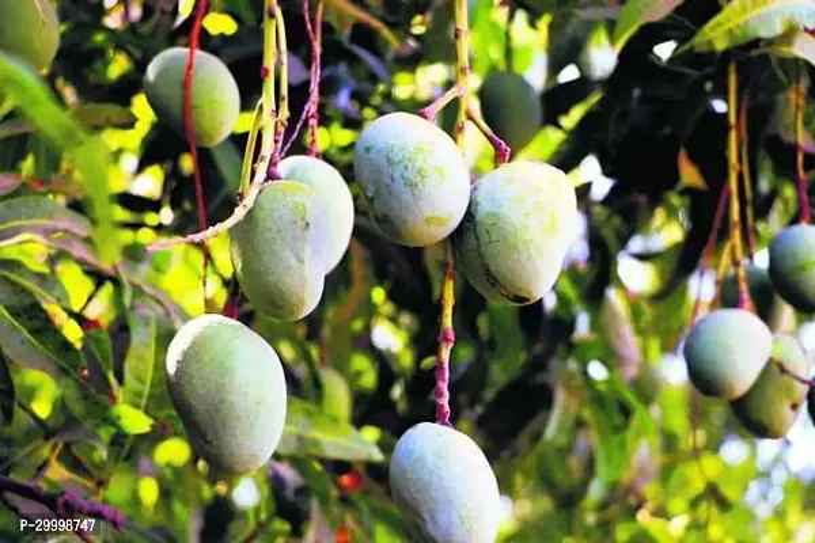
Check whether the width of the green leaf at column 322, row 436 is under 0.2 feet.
yes
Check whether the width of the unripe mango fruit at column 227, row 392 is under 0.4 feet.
yes
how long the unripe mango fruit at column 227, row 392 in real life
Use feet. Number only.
0.3
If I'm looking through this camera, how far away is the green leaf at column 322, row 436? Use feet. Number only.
5.3
